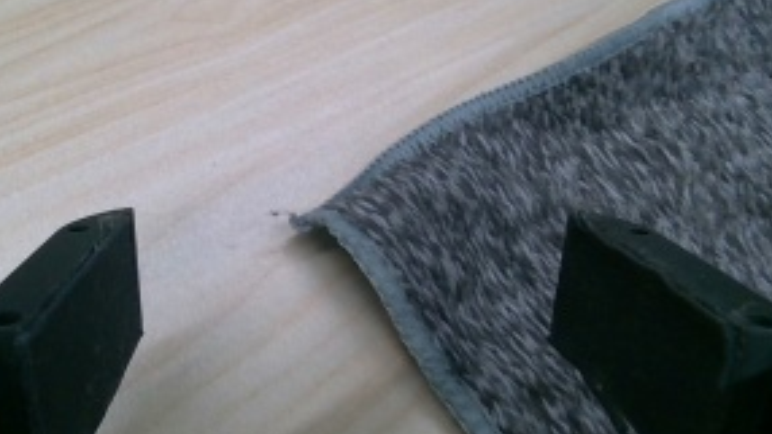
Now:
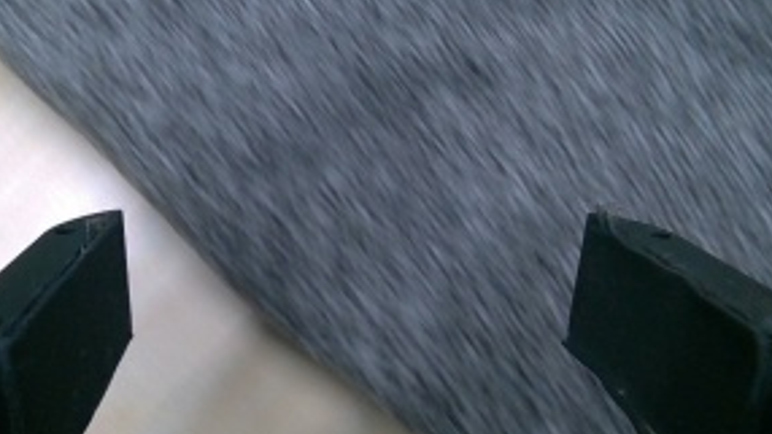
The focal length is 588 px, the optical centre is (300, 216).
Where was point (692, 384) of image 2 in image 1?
on the gripper
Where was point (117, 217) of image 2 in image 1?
on the gripper
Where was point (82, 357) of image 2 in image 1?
on the gripper
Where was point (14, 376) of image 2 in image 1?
on the gripper
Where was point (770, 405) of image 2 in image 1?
on the gripper
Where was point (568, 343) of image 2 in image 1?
on the gripper
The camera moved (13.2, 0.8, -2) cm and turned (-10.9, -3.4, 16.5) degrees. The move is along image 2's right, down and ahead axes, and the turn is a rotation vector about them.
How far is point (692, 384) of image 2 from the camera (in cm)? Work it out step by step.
In image 1: it moves with the camera, so can't triangulate
Depth ≈ 7.1 cm
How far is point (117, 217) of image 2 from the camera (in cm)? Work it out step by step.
In image 1: it moves with the camera, so can't triangulate
Depth ≈ 9.3 cm
